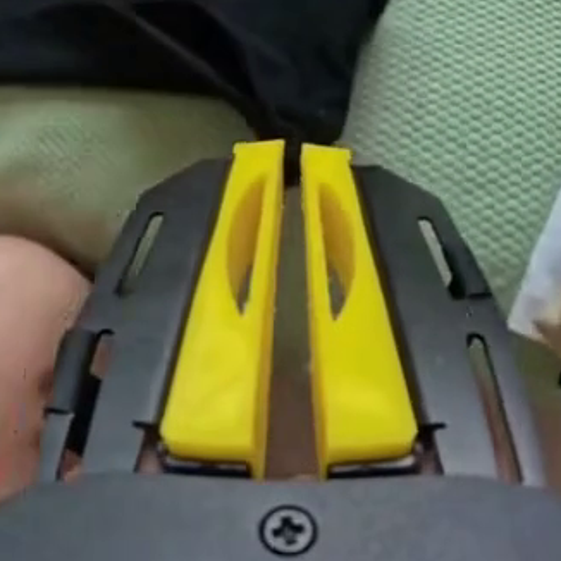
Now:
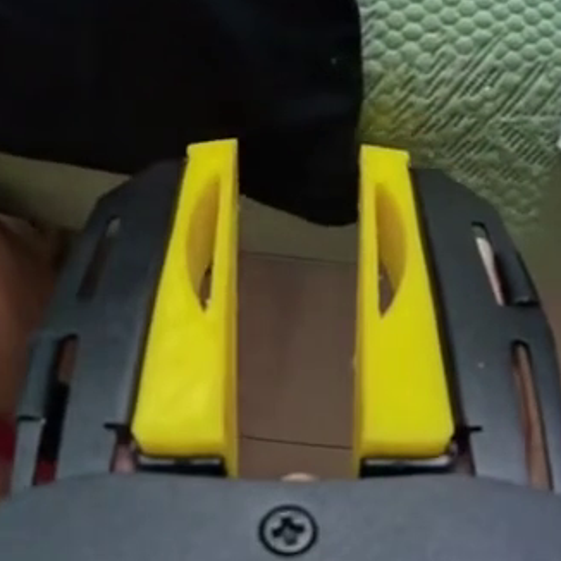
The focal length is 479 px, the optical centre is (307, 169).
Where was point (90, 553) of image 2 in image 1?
on the gripper
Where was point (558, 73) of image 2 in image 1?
[512, 274]
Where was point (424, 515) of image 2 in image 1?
on the gripper
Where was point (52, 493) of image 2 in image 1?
on the gripper
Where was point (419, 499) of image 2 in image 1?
on the gripper
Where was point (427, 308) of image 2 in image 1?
moved
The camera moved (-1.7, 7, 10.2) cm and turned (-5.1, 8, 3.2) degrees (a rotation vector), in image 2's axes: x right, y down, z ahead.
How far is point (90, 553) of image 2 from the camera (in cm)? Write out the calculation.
Same point in image 1: it moves with the camera, so can't triangulate
Depth ~ 4.0 cm
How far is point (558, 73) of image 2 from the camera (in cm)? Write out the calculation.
Same point in image 1: (512, 274)
Lens distortion: too large to triangulate
Depth ~ 17.4 cm
